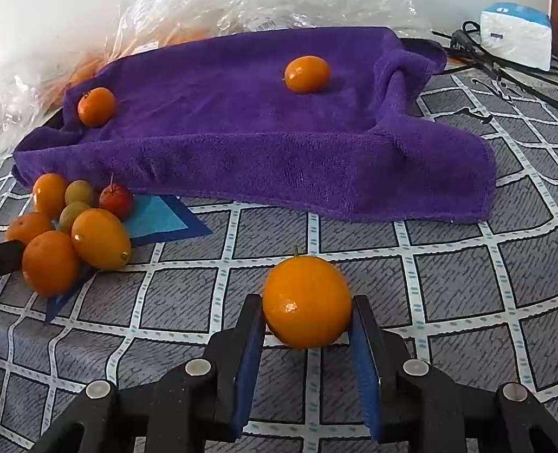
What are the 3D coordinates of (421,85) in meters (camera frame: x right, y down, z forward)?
(0.094, -0.096, 0.197)

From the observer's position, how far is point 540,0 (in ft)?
1.032

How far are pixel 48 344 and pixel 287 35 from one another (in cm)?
32.7

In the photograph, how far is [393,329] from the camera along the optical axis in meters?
0.123

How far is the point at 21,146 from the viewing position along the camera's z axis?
245 millimetres

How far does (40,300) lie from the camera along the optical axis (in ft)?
0.532

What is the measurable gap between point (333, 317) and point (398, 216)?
2.98 inches

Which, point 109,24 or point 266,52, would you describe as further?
point 109,24

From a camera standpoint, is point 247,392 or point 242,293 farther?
point 242,293

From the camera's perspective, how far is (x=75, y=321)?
0.150 m

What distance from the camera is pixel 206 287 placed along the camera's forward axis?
0.499 ft

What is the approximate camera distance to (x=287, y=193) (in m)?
0.172

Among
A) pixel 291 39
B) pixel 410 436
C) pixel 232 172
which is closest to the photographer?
pixel 410 436

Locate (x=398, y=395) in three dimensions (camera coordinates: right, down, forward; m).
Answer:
(0.028, 0.041, 0.069)

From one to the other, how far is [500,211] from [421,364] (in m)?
0.112

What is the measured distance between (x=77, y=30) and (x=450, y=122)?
603 millimetres

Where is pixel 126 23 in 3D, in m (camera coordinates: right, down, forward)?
(-0.230, -0.293, 0.387)

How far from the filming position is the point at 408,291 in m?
0.131

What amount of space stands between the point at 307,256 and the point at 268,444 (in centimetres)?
7.0

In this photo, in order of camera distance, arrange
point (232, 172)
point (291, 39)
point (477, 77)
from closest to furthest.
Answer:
point (232, 172), point (477, 77), point (291, 39)

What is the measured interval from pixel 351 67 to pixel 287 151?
16.8 cm

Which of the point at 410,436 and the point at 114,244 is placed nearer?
the point at 410,436

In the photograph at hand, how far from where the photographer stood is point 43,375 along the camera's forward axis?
12.8 cm
